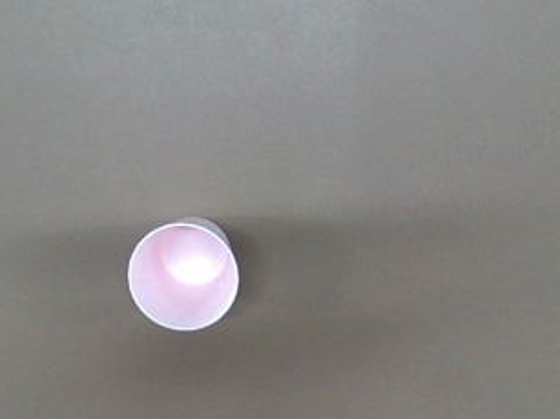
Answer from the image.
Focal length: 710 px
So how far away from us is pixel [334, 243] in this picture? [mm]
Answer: 564 mm
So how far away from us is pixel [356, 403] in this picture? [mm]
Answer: 585 mm
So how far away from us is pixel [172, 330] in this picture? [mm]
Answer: 571 mm
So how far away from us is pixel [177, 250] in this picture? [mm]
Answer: 555 mm
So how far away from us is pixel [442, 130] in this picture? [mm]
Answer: 553 mm
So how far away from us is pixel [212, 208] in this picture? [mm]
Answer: 556 mm
